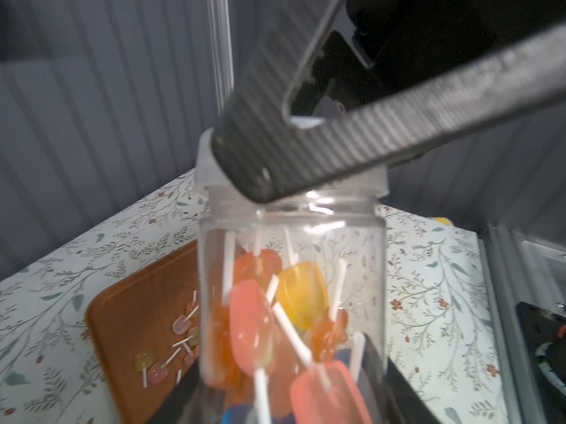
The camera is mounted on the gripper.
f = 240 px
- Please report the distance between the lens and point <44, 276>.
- Close to 39.7 cm.
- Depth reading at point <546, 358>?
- Roughly 31.1 cm.
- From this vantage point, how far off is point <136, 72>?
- I'd say 47.9 cm.
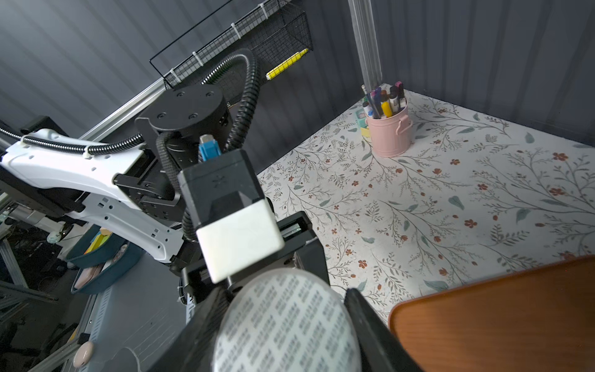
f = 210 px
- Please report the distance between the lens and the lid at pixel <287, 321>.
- Close to 7.4 cm.
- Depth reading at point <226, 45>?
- Roughly 56.4 cm.
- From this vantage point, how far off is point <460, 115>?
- I'd say 52.0 cm.
